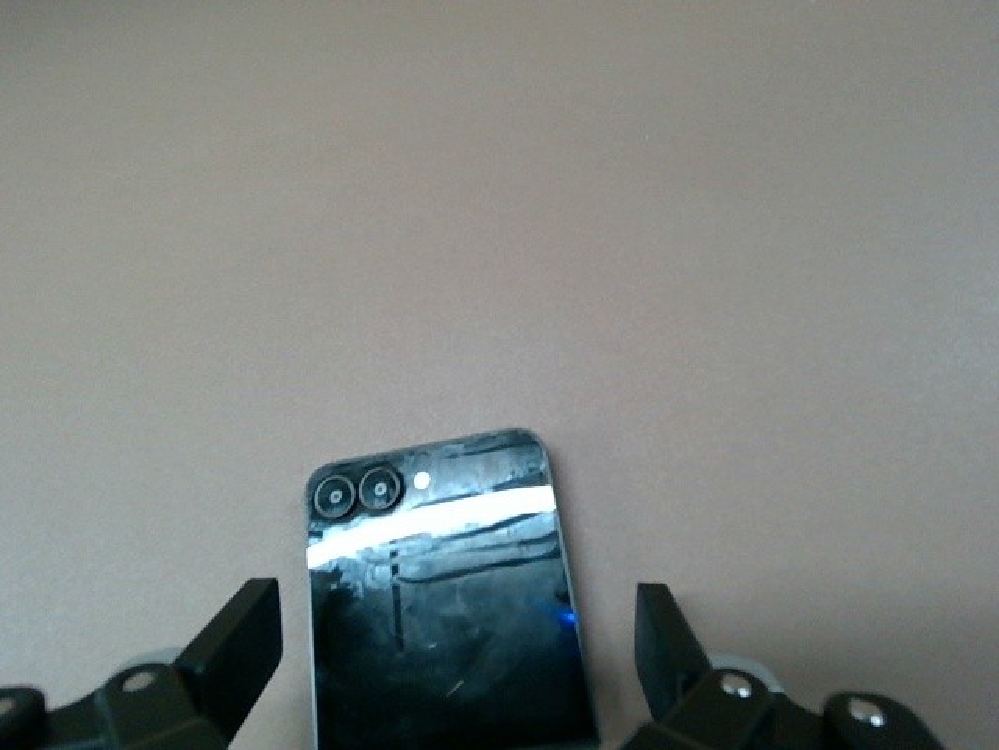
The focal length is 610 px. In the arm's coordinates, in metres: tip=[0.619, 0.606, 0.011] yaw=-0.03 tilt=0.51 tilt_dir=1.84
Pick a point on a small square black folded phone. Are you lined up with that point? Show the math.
Small square black folded phone: pixel (444, 625)
Where the gripper would land: (463, 597)
Error right in the picture ≈ -0.005 m
Error up in the picture ≈ -0.007 m
Picture right, in the arm's axes = (cos(yaw), sin(yaw)) = (cos(-0.03), sin(-0.03)) = (1.000, -0.030)
Picture up, in the arm's axes = (-sin(yaw), cos(yaw)) = (0.030, 1.000)
Move = error right · picture right + error up · picture up = -0.005 · (1.000, -0.030) + (-0.007) · (0.030, 1.000) = (-0.005, -0.007) m
New position = tip + move = (0.619, 0.606) + (-0.005, -0.007) = (0.614, 0.599) m
Distance to move = √((-0.005)² + (-0.007)²) = 0.009 m
Lined up (within 0.02 m)? 0.009 < 0.02, so yes
